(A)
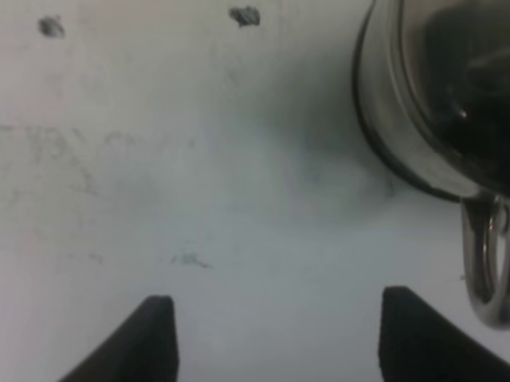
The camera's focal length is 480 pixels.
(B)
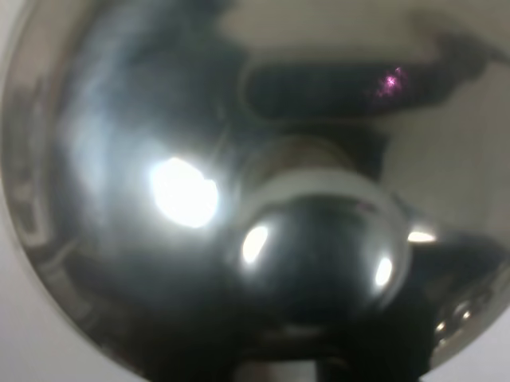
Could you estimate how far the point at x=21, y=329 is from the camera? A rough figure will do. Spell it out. eighteen centimetres
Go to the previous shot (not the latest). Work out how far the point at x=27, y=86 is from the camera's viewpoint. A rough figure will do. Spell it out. twenty-two centimetres
